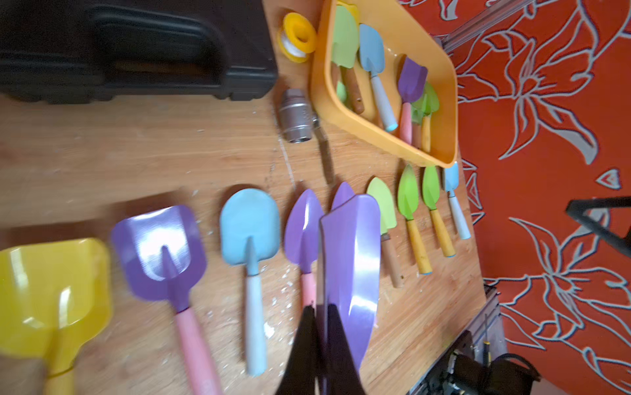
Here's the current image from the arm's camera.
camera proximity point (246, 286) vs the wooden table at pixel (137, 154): the wooden table at pixel (137, 154)
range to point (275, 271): 302 millimeters
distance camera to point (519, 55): 573 millimeters
